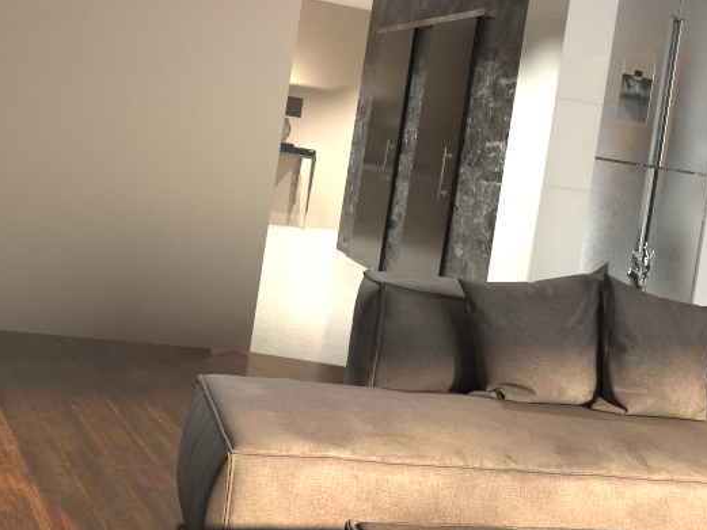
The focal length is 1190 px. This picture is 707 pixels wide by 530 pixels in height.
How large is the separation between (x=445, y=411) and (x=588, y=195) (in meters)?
4.05

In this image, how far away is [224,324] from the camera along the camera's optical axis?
18.7ft

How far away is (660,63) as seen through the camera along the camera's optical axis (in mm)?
6894

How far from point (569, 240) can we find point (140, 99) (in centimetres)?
267

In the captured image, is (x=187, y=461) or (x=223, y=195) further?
(x=223, y=195)

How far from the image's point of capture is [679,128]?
7017 mm

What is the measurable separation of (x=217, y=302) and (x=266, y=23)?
1318mm

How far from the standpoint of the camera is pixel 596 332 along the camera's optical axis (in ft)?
11.1

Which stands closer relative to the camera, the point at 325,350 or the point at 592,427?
the point at 592,427

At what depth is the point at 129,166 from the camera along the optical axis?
18.0ft

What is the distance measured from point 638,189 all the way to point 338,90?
22.1ft

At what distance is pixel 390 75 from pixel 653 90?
349cm

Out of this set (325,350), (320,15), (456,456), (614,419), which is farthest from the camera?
(320,15)

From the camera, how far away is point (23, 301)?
5.48 metres

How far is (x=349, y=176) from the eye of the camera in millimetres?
11165

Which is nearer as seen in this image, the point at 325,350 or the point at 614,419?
the point at 614,419

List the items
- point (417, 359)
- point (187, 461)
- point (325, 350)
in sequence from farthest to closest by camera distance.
point (325, 350) > point (417, 359) > point (187, 461)

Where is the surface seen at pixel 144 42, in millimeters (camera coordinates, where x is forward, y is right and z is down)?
(5431, -937, -1004)

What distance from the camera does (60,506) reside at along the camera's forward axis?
3292 mm

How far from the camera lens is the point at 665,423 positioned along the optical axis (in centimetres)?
325

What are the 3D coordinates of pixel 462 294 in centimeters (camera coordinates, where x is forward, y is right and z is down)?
(349, 32, 9)

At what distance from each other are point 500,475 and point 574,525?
22cm

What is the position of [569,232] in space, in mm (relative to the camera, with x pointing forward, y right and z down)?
(6834, 1246, -185)
